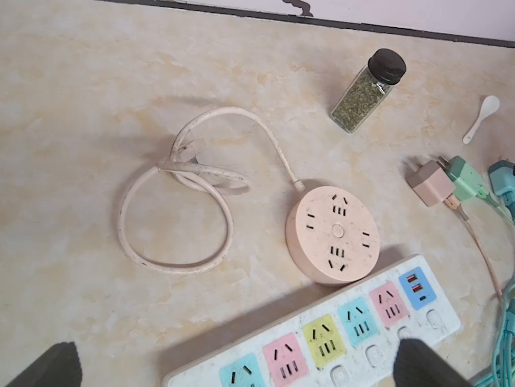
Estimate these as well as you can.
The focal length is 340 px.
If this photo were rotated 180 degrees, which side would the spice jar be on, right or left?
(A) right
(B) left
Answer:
(B)
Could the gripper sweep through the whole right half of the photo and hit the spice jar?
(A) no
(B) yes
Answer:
(B)
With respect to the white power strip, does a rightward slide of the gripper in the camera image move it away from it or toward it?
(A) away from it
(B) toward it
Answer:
(B)
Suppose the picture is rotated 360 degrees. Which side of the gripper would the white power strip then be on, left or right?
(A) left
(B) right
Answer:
(B)
